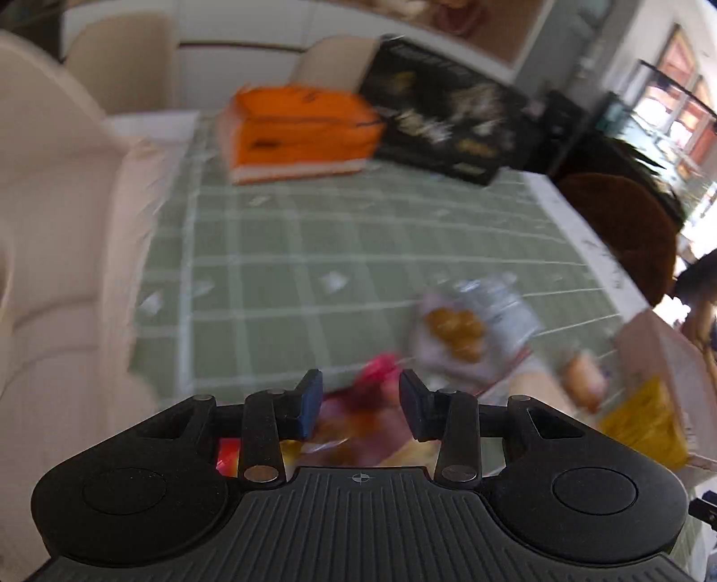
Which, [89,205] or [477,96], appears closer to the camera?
[89,205]

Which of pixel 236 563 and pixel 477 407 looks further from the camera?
pixel 477 407

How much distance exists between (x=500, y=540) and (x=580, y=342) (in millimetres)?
347

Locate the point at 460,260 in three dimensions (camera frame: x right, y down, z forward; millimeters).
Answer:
(100, -35, 321)

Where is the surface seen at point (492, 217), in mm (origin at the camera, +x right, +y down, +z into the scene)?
(174, -103, 409)

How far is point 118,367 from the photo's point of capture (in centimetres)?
15.7

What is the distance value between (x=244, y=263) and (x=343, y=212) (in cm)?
11.4

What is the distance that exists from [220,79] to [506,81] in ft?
3.641

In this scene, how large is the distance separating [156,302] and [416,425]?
0.595 feet

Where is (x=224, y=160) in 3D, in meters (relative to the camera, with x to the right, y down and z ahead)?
(-0.130, -0.131, 0.287)

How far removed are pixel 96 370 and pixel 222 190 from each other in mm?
194

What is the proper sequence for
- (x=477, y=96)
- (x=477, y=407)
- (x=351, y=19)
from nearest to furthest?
(x=477, y=407) < (x=477, y=96) < (x=351, y=19)

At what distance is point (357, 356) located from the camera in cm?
21.7

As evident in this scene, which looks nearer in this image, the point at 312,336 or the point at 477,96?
the point at 312,336

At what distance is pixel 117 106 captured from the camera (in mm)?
636

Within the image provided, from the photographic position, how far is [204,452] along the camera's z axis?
0.068 meters

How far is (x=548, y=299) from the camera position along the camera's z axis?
1.100ft

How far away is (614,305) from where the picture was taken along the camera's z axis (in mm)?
395

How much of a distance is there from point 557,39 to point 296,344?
10.274 feet

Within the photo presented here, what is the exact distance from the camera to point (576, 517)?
4.1 cm

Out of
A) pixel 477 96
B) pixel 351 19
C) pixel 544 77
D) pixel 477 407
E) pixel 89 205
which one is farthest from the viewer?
pixel 544 77

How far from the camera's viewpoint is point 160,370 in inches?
6.61

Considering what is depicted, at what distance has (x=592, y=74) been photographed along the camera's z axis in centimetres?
151.1
